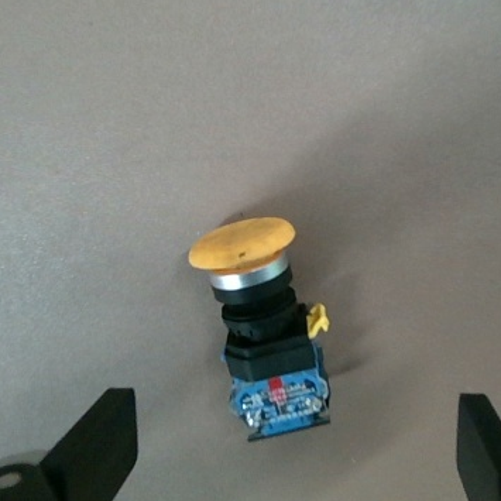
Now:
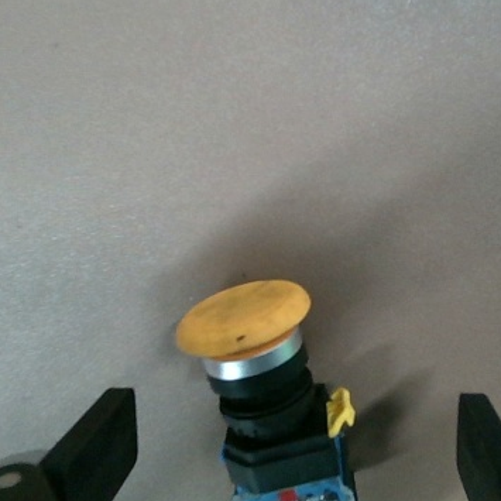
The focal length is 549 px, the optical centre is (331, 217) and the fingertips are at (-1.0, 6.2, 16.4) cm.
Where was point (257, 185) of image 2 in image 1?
[253, 141]
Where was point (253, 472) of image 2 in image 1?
[249, 364]
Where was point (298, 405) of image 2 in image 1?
[284, 313]
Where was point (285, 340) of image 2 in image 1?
[276, 260]
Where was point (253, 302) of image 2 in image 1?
[250, 231]
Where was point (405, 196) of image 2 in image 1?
[374, 153]
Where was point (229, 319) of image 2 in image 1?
[232, 242]
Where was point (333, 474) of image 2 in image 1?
[311, 367]
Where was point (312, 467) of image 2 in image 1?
[295, 361]
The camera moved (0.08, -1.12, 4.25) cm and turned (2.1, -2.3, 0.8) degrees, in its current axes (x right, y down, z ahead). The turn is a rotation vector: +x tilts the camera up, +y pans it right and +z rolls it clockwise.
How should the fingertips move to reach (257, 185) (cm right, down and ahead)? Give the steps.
In image 1: (253, 141)
Lens distortion: small
Without the rotation = (253, 141) rotated by (-2.1, 2.3, -0.8) degrees = (275, 163)
Parallax in y = 163 − 185 = -22 px
Pixels from centre = 163 − 217 = -54 px
Depth = (focal length × move down − pixels from centre × move ahead) / parallax = (549 × (-1.12) − (-54) × 4.25) / (-22) = (-614.88 − (-229.5)) / (-22) = -385.38 / (-22) = 17.5 cm
Right of the camera = (x − centre x) × depth / focal length = (257 − 331) × 17.5 / 549 = -2.4 cm
Down from the camera = (y − centre y) × depth / focal length = (185 − 217) × 17.5 / 549 = -1.0 cm
From the fingertips = (right, down, depth) − fingertips = (-2.4, -1.0, 17.5) − (-1.0, 6.2, 16.4) = (-1.4, -7.2, 1.1) cm
Between the fingers? no
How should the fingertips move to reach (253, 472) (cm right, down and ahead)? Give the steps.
In image 1: (249, 364)
Lens distortion: small
Without the rotation = (249, 364) rotated by (-2.1, 2.3, -0.8) degrees = (273, 386)
Parallax in y = 386 − 472 = -86 px
Pixels from centre = 386 − 217 = 169 px
Depth = (focal length × move down − pixels from centre × move ahead) / parallax = (549 × (-1.12) − 169 × 4.25) / (-86) = (-614.88 − 718.25) / (-86) = -1333.13 / (-86) = 15.5 cm
Right of the camera = (x − centre x) × depth / focal length = (253 − 331) × 15.5 / 549 = -2.2 cm
Down from the camera = (y − centre y) × depth / focal length = (472 − 217) × 15.5 / 549 = 7.2 cm
From the fingertips = (right, down, depth) − fingertips = (-2.2, 7.2, 15.5) − (-1.0, 6.2, 16.4) = (-1.2, 1.0, -0.9) cm
Between the fingers? yes
